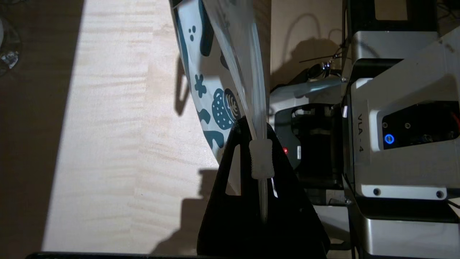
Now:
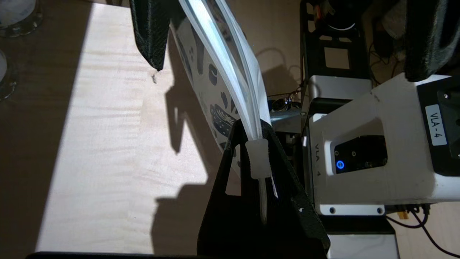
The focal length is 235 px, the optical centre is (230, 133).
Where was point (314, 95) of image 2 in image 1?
[359, 56]
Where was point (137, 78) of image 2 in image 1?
[142, 40]
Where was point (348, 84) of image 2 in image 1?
[405, 40]
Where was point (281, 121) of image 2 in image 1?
[319, 92]
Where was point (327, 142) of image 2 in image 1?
[374, 112]
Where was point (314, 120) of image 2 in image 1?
[357, 86]
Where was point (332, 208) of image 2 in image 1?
[376, 190]
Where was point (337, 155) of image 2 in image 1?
[386, 128]
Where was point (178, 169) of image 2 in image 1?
[187, 143]
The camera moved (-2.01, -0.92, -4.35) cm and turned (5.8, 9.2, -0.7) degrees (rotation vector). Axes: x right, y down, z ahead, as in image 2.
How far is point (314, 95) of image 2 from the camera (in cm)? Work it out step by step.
Same point in image 1: (359, 56)
Lens distortion: small
Without the rotation = (359, 56) rotated by (-5.8, -9.2, 0.7) degrees = (312, 87)
Shift in y = 87 - 95 = -8 px, too small to triangulate
Estimated depth ≈ 48.0 cm
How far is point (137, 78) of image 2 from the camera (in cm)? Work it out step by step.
Same point in image 1: (142, 40)
Lens distortion: small
Without the rotation = (142, 40) rotated by (-5.8, -9.2, 0.7) degrees = (101, 59)
Shift in x = 101 - 137 = -36 px
Pixels from centre = 101 - 230 = -129 px
Depth = (focal length · move right - pixels from centre · move ahead) / shift = (235 · (-2.01) - (-129) · (-4.35)) / (-36) = (-472.35 - 561.15) / (-36) = -1033.5 / (-36) = 28.7 cm
